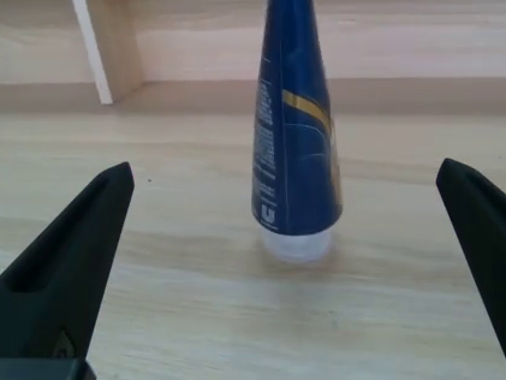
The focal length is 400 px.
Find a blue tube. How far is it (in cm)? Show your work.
Pixel: (297, 177)
Edge pixels: (255, 116), (331, 116)
Size in the image = 331 - 255 = 76 px
Real size: about 3.6 cm
Distance = focal length * real size / size in the image = 400 * 3.6 / 76 = 18.9 cm
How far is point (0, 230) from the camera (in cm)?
30.6
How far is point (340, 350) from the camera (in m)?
0.199
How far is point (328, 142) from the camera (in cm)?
19.7
